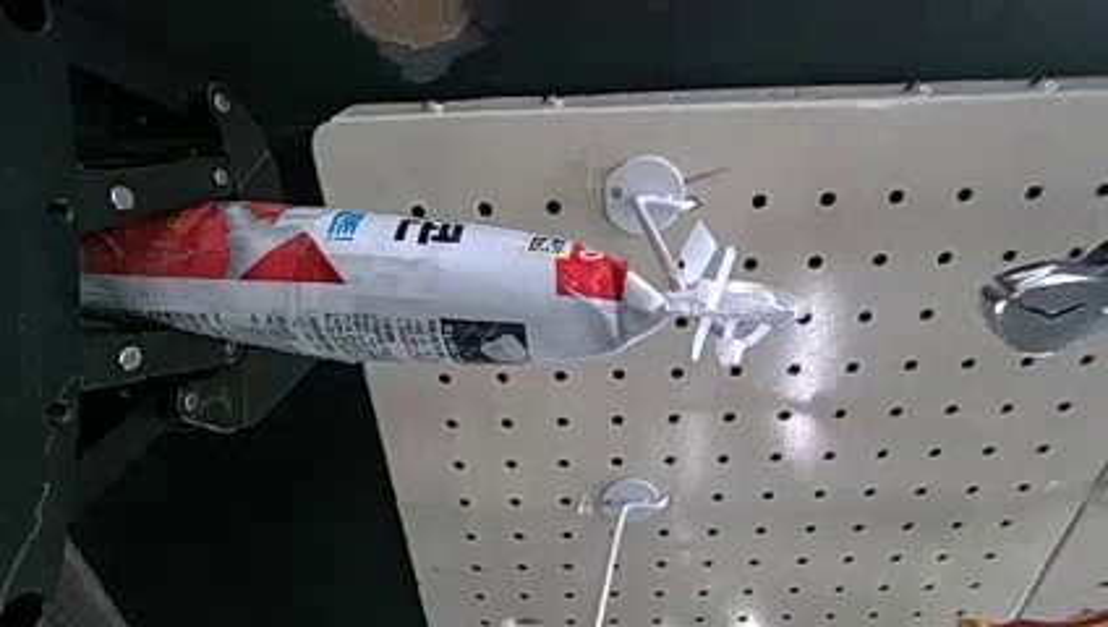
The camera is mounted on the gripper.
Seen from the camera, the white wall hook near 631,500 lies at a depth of 13 in.
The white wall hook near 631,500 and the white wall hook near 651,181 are 7 in apart.
